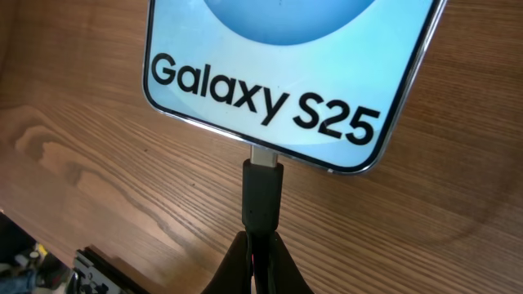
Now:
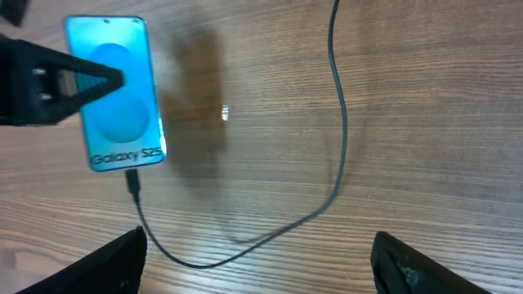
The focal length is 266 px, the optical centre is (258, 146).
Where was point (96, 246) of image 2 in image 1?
[185, 203]
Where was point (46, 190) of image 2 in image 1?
[149, 120]
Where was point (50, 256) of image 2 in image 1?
[121, 189]
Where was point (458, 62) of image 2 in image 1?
out of view
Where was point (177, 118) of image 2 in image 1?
hidden
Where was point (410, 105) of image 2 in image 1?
out of view
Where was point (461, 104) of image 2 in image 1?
out of view
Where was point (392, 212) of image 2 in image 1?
out of view
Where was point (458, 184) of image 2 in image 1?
out of view
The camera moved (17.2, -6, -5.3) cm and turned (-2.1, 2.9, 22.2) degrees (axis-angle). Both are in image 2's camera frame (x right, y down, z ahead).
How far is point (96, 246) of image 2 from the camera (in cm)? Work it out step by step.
In image 1: (185, 203)
Lens distortion: small
With the camera's turn undone = (185, 203) rotated by (2.1, -2.9, -22.2) degrees = (197, 220)
Shift in x = 197 - 96 = 101 px
Pixels from centre = 197 - 258 = -61 px
Depth = (focal length * move right - pixels from centre * move ahead) / shift = (266 * 17.2 - (-61) * (-5.3)) / 101 = (4575.2 - 323.3) / 101 = 4251.9 / 101 = 42.1 cm
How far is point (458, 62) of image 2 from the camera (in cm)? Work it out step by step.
In image 1: out of view, so can't triangulate
Estimated depth ≈ 24.0 cm
